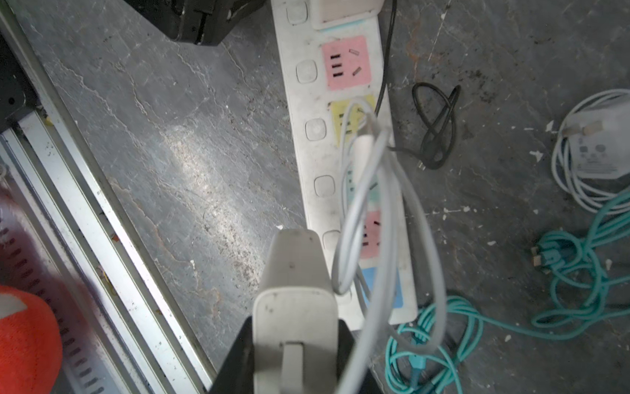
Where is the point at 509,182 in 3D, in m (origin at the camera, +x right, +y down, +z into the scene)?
(0.170, -0.012, 0.233)

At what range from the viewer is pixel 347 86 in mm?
200

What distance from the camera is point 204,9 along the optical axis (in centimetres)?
13.4

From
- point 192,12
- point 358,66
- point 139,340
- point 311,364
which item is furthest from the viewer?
point 139,340

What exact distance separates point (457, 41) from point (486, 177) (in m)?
0.11

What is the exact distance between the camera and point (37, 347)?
0.624 feet

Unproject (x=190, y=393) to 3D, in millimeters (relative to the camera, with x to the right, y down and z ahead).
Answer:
(-125, 183, 247)

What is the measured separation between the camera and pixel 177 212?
0.751ft

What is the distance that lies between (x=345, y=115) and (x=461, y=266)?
6.59 inches

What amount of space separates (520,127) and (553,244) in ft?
0.32

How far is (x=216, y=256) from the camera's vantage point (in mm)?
234

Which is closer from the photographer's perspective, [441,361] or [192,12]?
[192,12]

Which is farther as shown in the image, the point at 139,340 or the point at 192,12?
the point at 139,340

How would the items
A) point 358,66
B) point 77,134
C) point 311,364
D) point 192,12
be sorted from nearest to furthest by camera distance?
point 311,364 → point 192,12 → point 358,66 → point 77,134

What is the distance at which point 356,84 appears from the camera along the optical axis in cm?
20.1

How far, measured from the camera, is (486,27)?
21.8 cm

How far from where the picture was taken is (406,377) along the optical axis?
25.0 cm

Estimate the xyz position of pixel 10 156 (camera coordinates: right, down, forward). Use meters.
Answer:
(-0.294, -0.037, 0.218)

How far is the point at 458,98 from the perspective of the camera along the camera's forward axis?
0.735 ft

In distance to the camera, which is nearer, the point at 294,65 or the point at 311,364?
the point at 311,364

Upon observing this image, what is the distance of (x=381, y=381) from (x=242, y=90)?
0.29 m

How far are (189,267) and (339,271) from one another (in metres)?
0.19

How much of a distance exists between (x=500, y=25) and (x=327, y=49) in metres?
0.15
